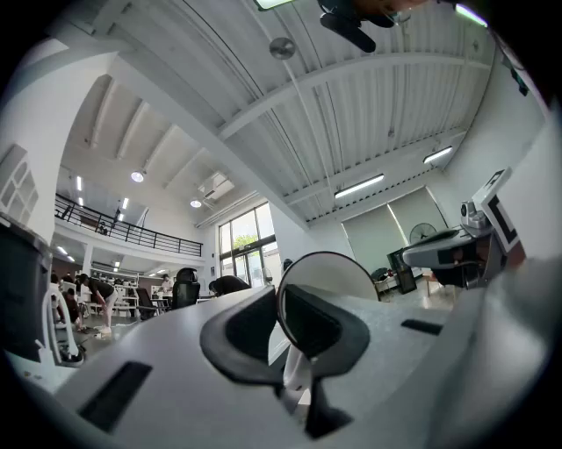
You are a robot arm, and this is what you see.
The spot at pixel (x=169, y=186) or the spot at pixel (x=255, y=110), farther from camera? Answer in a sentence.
Between the spot at pixel (x=169, y=186) and the spot at pixel (x=255, y=110), the one lying at greater depth is the spot at pixel (x=169, y=186).
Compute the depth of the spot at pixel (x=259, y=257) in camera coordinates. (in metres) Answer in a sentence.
Looking through the camera, the spot at pixel (x=259, y=257) is about 5.59m away.
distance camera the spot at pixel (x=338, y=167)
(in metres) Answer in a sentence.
The camera depth at the spot at pixel (x=338, y=167) is 2.46m.
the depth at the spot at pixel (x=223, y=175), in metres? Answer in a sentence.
From the lens, the spot at pixel (x=223, y=175) is about 5.12m away.
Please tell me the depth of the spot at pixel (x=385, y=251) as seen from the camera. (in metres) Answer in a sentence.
The distance from the camera to the spot at pixel (x=385, y=251) is 3.55m.
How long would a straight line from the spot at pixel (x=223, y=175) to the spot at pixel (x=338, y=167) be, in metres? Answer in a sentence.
Measured point to point, the spot at pixel (x=223, y=175) and the spot at pixel (x=338, y=167) are 4.50m apart.
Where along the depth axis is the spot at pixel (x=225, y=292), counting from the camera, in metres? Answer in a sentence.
The distance from the camera to the spot at pixel (x=225, y=292) is 1.88m.
